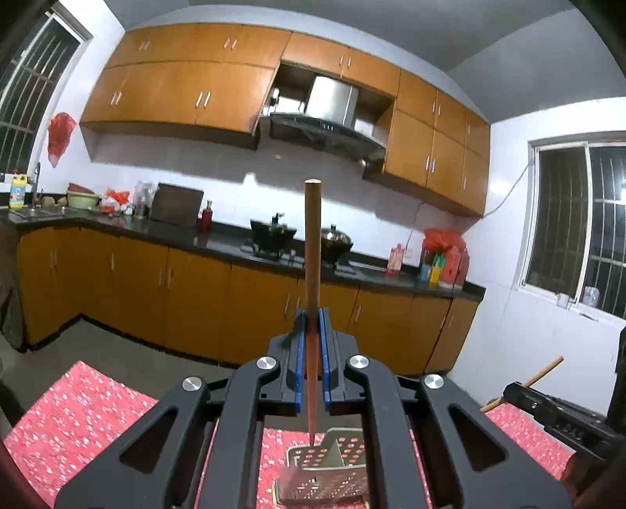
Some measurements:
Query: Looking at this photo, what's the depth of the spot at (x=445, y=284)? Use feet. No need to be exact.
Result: roughly 6 feet
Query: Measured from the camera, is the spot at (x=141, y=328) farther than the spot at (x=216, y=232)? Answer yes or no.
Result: no
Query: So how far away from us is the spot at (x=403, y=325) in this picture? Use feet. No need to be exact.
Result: roughly 5 feet
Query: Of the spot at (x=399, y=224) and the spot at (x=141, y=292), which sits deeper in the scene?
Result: the spot at (x=399, y=224)
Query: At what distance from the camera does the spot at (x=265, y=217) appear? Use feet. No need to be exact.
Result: roughly 6 feet
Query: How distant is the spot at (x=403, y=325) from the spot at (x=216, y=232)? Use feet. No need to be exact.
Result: roughly 5 feet
